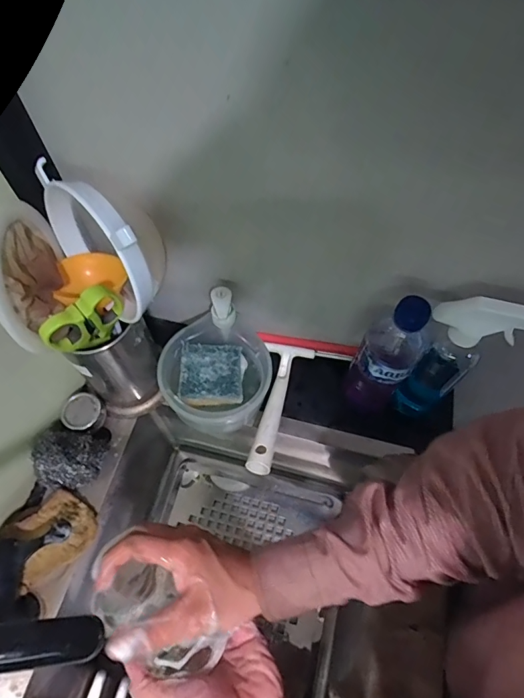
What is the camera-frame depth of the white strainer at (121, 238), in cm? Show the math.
Edges: (39, 159), (157, 293)
Physical size parallel to the image plane ≈ 17.5 cm
Size in pixels = √((157 - 39)² + (293 - 159)²) = 179 px
Focal length ≈ 420 px
Distance from the camera = focal length · physical size / size in pixels = 420 · 17.5 / 179 = 41.1 cm
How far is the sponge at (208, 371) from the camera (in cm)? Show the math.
Edges: (179, 367), (246, 367)
Physical size parallel to the image plane ≈ 8.6 cm
Size in pixels = 246 - 179 = 67 px
Distance from the camera = focal length · physical size / size in pixels = 420 · 8.6 / 67 = 53.9 cm
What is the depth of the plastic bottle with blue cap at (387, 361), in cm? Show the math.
Edges: (425, 299), (351, 405)
Physical size parallel to the image plane ≈ 15.3 cm
Size in pixels = √((425 - 351)² + (405 - 299)²) = 129 px
Distance from the camera = focal length · physical size / size in pixels = 420 · 15.3 / 129 = 49.8 cm
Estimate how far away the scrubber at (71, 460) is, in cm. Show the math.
Edges: (31, 449), (108, 449)
Physical size parallel to the image plane ≈ 9.5 cm
Size in pixels = 108 - 31 = 77 px
Distance from the camera = focal length · physical size / size in pixels = 420 · 9.5 / 77 = 51.8 cm
